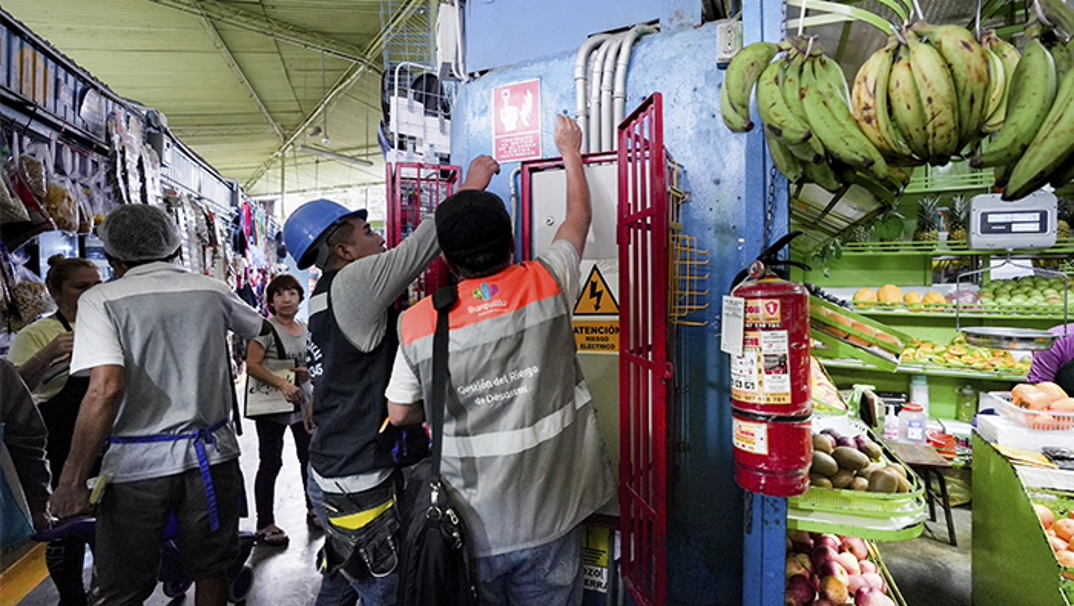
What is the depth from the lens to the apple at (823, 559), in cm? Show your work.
Edges: (820, 545), (829, 574)
Physical size across the line of sight ≈ 13.1 cm
Apparent size = √((829 - 820)² + (574 - 545)²) = 30 px
Focal length ≈ 490 px
Depth = focal length × physical size / apparent size = 490 × 13.1 / 30 = 214.0 cm
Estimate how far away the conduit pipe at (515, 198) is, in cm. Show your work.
Edges: (518, 165), (513, 231)
Physical size across the line of sight ≈ 29.7 cm
Apparent size = √((518 - 513)² + (231 - 165)²) = 66 px
Depth = focal length × physical size / apparent size = 490 × 29.7 / 66 = 220.5 cm
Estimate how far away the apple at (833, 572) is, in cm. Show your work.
Edges: (817, 569), (848, 577)
Physical size across the line of sight ≈ 13.0 cm
Apparent size = √((848 - 817)² + (577 - 569)²) = 32 px
Depth = focal length × physical size / apparent size = 490 × 13.0 / 32 = 199.1 cm
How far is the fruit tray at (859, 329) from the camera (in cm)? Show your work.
Edges: (809, 304), (908, 344)
Physical size across the line of sight ≈ 34.2 cm
Apparent size = √((908 - 809)² + (344 - 304)²) = 107 px
Depth = focal length × physical size / apparent size = 490 × 34.2 / 107 = 156.6 cm
